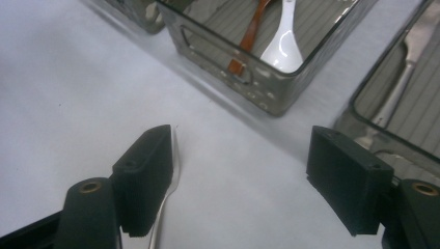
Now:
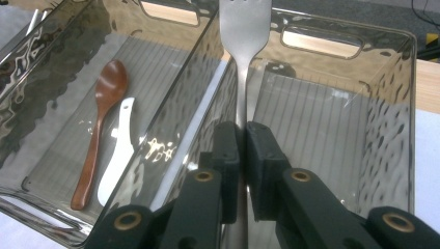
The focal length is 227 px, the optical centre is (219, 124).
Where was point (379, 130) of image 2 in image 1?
out of view
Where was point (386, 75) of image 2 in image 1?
out of view
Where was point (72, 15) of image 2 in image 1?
out of view
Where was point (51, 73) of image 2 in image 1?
out of view
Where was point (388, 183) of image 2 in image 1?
out of view
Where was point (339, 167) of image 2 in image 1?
out of view
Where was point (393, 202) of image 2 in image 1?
out of view
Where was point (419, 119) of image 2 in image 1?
out of view
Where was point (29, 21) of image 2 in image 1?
out of view
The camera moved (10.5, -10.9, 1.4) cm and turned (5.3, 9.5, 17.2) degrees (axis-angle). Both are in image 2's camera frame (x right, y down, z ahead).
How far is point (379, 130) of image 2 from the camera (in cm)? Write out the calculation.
Same point in image 1: out of view, so can't triangulate
Depth by eye ≈ 21.3 cm
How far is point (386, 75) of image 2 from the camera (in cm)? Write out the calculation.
Same point in image 1: out of view, so can't triangulate
Depth by eye ≈ 23.4 cm
